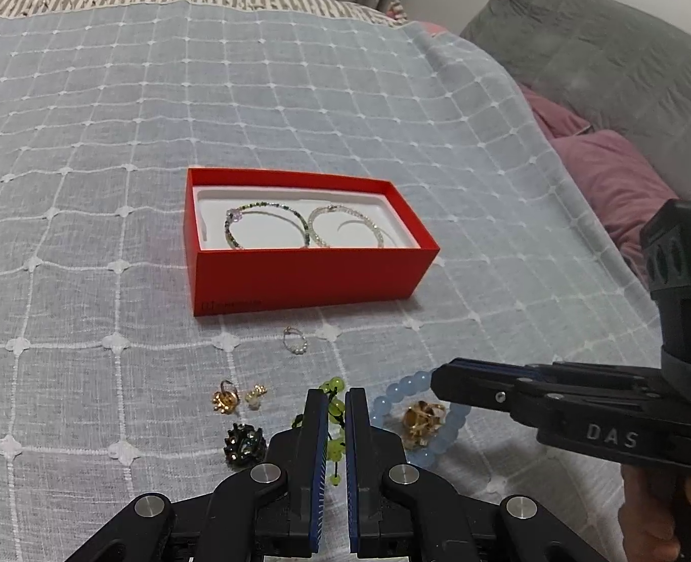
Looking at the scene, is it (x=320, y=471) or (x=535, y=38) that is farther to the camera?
(x=535, y=38)

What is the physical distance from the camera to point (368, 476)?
0.244ft

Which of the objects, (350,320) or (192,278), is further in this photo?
(350,320)

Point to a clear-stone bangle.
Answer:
[345,223]

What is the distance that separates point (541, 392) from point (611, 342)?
0.343 meters

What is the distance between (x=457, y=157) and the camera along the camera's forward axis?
0.594 metres

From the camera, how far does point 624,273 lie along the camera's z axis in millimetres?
464

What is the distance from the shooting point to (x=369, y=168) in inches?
18.76

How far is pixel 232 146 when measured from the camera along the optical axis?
41.0 cm

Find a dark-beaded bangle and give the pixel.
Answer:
[265,226]

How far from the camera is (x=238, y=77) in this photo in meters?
0.550

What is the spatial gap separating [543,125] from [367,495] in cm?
113.1

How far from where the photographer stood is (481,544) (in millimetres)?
58

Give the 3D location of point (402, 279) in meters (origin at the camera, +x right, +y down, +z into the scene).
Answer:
(0.044, -0.001, 0.288)

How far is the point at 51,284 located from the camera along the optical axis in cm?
20.2

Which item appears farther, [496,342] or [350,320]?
[496,342]

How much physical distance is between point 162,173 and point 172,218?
7.5cm

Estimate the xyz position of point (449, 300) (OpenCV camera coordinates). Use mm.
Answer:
(95, 17, 328)

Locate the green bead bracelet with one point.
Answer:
[334,415]

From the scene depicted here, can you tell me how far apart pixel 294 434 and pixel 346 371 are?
0.148m
